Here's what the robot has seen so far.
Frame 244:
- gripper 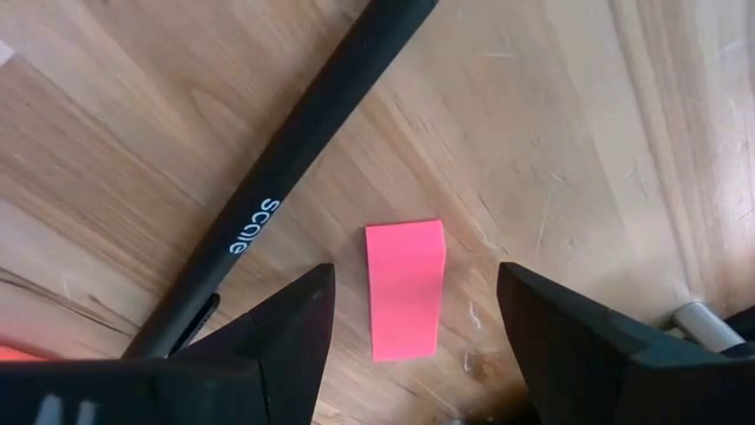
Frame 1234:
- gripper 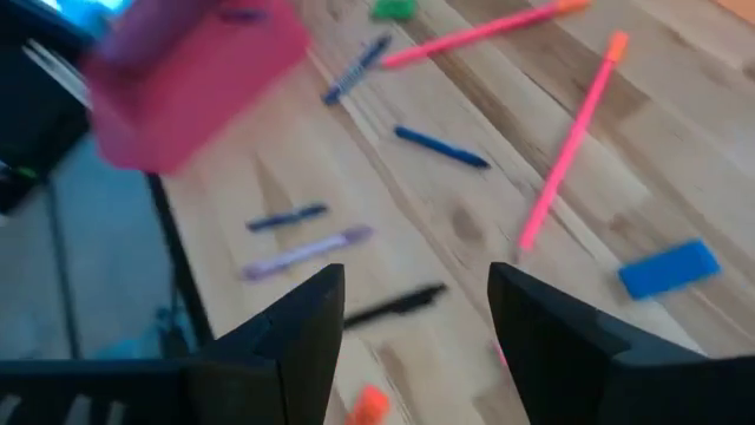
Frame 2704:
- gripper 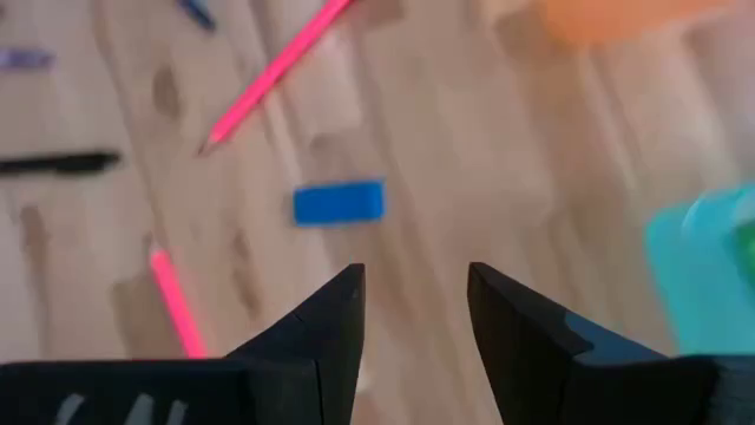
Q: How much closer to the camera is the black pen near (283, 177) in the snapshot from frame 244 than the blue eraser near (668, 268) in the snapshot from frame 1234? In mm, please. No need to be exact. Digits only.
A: 142
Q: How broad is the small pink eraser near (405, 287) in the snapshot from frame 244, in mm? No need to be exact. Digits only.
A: 22
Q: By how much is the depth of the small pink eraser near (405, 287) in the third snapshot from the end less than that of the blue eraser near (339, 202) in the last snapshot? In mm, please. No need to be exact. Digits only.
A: 101
